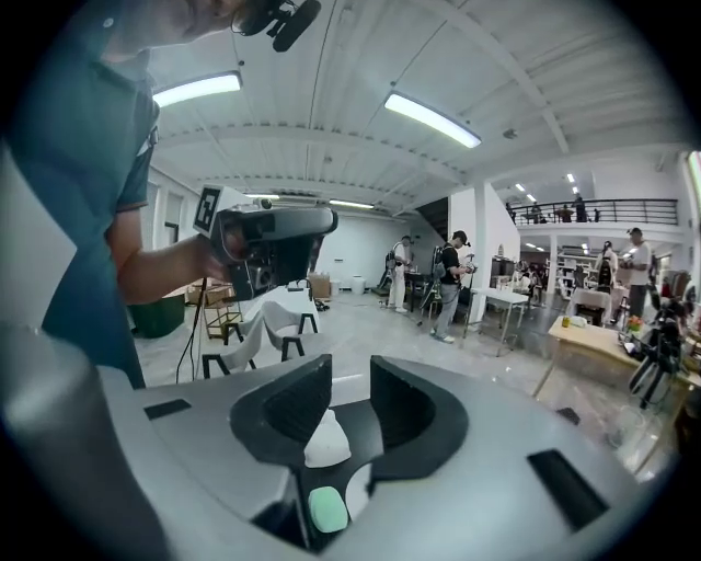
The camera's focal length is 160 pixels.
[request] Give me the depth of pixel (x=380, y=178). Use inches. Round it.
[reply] ~125 inches.
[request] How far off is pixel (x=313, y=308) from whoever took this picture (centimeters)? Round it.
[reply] ~185 centimeters.
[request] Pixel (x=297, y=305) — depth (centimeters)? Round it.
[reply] ~205 centimeters.
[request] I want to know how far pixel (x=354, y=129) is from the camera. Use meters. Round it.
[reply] ~1.74 meters.
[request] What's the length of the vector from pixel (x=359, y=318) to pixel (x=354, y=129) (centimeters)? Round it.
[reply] ~309 centimeters.
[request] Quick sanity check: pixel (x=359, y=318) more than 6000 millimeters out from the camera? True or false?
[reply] False.
